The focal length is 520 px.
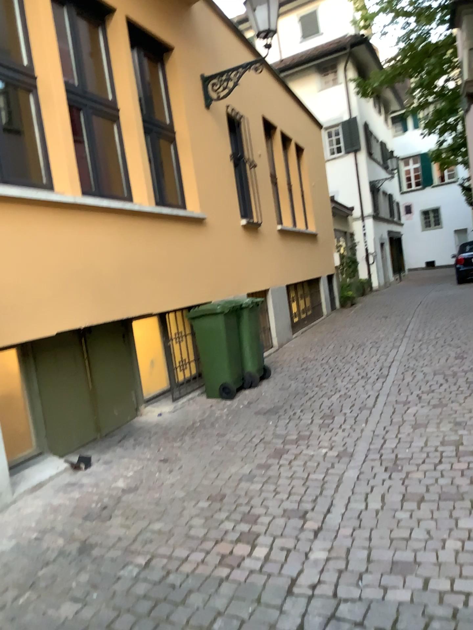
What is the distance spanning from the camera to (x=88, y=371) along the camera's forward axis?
15.5ft

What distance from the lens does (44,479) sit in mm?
3701

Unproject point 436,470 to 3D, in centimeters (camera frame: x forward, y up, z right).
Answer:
(314, -97, 120)

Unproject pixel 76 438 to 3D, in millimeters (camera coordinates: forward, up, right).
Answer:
(4504, -1120, -1369)

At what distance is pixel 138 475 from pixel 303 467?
3.77 ft

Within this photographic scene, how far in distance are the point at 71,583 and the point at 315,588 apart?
111 cm

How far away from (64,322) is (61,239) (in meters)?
0.67

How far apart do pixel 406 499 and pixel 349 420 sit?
4.84ft

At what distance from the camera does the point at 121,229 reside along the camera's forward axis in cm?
488

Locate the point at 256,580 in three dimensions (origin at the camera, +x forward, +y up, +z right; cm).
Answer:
(230, -120, 9)

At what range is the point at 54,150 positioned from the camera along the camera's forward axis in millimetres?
4402

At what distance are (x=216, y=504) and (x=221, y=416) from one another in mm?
1790

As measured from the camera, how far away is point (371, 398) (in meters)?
4.82

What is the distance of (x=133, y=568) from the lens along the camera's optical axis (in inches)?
97.7

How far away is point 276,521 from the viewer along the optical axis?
280 cm

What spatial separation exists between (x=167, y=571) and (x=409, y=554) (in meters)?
1.10

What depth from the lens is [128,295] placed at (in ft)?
16.0

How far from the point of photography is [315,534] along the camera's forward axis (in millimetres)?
2631
